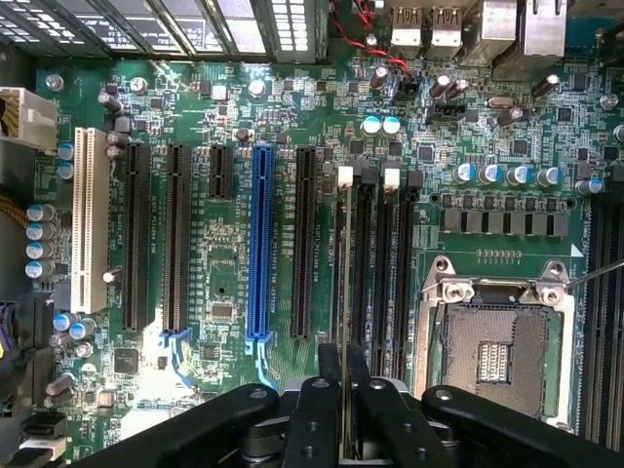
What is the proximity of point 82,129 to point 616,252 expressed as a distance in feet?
0.850

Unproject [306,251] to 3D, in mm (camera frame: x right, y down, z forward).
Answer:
(-2, 6, 186)

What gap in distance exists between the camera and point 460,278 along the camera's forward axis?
0.186m

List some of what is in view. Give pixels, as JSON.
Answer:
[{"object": "ram", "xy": [346, 294]}]

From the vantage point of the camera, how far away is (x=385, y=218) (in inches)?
7.25

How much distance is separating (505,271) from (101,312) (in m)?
0.202

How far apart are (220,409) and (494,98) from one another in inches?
7.07

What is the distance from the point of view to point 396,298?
187 millimetres

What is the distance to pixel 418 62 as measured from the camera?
0.604ft

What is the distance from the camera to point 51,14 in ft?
0.496

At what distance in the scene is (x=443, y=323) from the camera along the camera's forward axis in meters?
0.187

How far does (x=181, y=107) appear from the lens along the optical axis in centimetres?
18.8

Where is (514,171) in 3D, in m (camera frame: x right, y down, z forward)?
(0.095, -0.032, 0.179)

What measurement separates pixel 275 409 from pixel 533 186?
162 millimetres

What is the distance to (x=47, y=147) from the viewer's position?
0.599ft
